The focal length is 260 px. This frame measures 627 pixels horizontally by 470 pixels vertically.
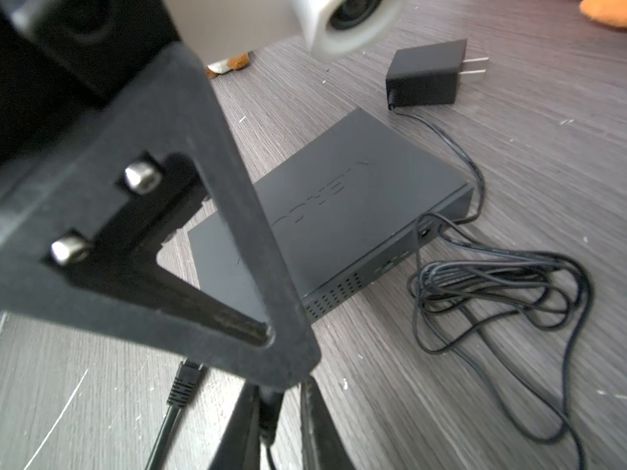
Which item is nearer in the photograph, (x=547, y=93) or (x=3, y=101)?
(x=3, y=101)

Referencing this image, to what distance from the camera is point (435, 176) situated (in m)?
0.15

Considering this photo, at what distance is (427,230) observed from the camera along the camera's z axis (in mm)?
149

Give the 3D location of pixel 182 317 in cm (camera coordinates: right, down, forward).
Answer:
(-3.3, 1.9, 6.2)

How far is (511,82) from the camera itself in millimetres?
200

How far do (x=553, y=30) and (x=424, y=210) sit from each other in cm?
19.0

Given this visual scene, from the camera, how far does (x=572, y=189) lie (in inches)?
5.98

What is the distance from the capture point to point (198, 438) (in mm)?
143

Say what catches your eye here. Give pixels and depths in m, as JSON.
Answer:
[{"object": "port", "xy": [424, 234], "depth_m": 0.150}, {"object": "plug", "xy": [269, 413], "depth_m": 0.080}, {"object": "switch", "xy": [336, 212], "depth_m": 0.160}, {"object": "worktop", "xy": [600, 183], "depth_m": 0.149}]

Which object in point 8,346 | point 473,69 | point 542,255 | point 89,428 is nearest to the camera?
point 542,255

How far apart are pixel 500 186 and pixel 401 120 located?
0.289ft

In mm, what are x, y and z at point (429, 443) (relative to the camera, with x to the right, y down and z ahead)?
(49, 83, 116)

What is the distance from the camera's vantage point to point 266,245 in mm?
65

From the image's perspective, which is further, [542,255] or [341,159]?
[341,159]

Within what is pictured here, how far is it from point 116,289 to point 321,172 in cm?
14.2

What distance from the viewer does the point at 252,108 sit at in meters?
0.31

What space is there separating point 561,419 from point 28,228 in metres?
0.18

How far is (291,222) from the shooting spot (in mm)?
168
